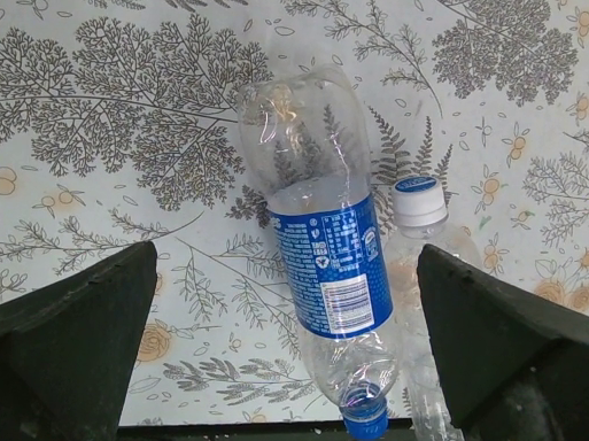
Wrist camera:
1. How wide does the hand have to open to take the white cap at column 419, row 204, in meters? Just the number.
0.029
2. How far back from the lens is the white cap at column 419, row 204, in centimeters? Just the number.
25.6
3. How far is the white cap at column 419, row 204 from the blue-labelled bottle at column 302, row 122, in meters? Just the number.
0.083
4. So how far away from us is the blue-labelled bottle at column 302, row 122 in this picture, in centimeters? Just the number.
26.5
